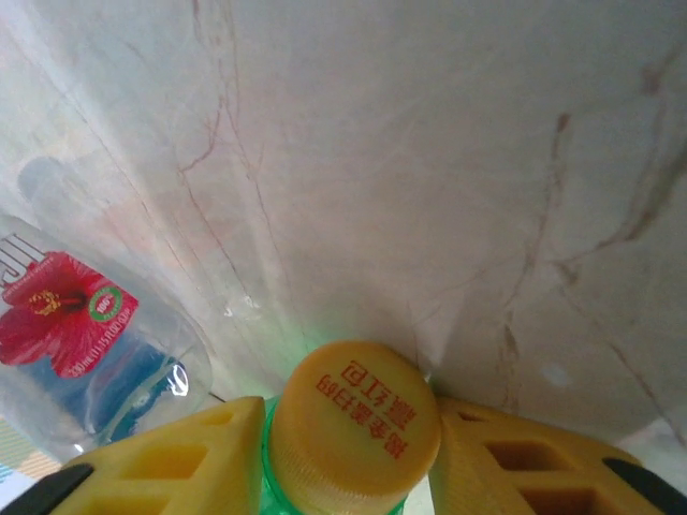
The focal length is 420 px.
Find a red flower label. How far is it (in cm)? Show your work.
Position in the image: (68, 315)
Endpoints: (26, 363), (92, 270)
Size in the image = sqrt((92 - 26)^2 + (363 - 270)^2) = 114 px
Physical size ≈ 3.7 cm
Distance = focal length * physical size / size in the image = 420 * 3.7 / 114 = 13.6 cm
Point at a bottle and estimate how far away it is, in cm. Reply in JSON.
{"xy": [103, 364], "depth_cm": 14.0}
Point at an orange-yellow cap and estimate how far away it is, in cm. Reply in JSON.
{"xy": [356, 429], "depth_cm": 7.1}
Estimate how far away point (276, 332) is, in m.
0.117
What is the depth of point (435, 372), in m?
0.083
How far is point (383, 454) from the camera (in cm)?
6.9
